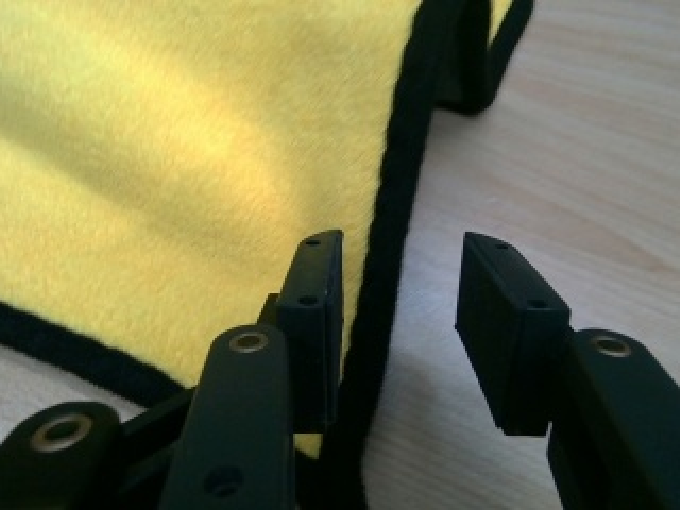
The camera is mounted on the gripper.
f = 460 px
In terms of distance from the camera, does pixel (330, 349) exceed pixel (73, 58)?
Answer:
nope
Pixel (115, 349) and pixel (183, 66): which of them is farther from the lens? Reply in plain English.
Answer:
Pixel (183, 66) is further away.
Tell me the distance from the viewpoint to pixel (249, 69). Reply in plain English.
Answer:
Depth: 151 millimetres.
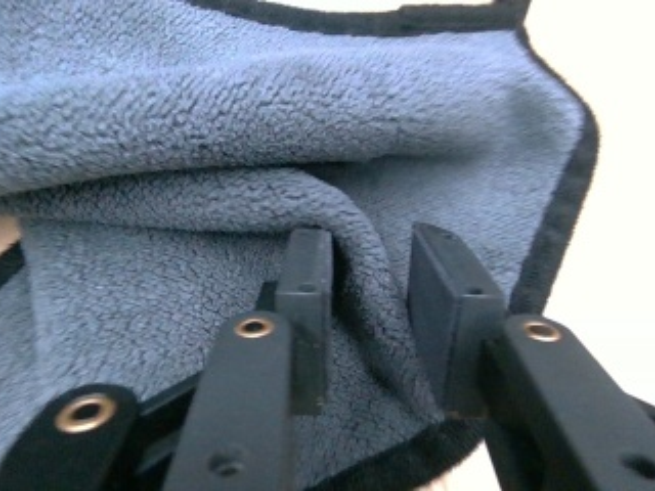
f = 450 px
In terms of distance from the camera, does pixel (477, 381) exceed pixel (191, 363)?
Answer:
nope
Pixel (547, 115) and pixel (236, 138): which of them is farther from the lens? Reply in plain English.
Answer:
Pixel (547, 115) is further away.
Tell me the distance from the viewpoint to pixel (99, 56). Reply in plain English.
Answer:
Depth: 146 millimetres.
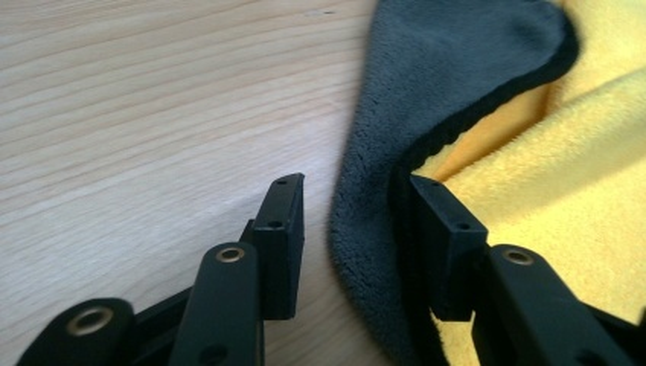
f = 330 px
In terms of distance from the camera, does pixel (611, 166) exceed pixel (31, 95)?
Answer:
yep
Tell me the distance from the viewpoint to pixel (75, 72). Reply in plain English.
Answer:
Depth: 126 millimetres.
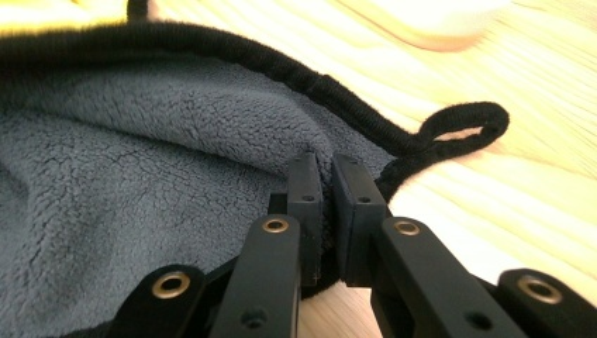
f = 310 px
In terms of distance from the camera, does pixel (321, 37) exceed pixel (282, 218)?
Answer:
yep
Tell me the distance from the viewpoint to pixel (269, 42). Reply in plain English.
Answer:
Depth: 151 millimetres.
